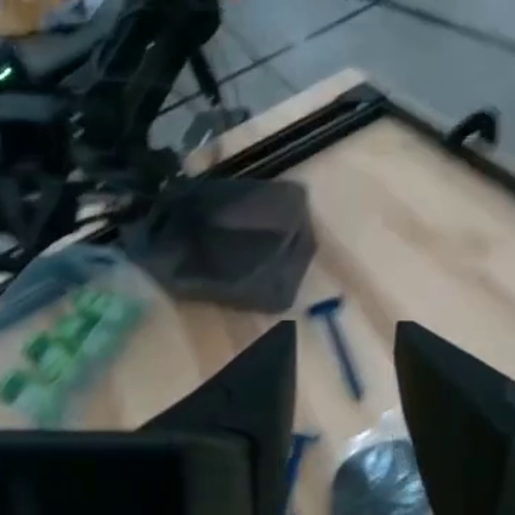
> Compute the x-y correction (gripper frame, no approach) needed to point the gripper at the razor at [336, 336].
right by 23mm and down by 183mm
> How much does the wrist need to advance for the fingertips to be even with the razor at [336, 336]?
around 317mm
